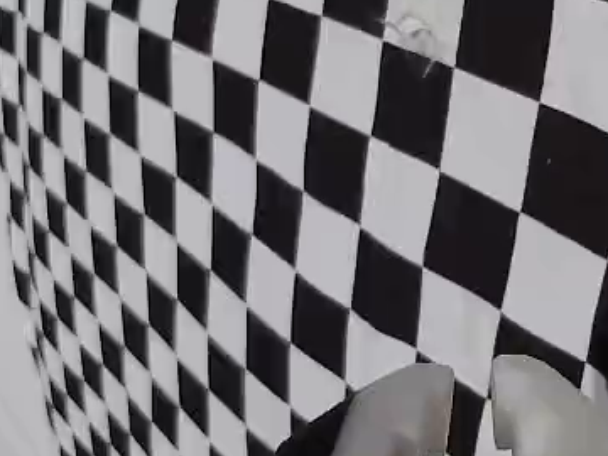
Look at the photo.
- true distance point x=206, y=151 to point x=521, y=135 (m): 0.107
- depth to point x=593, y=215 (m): 0.146
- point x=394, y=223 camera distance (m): 0.186
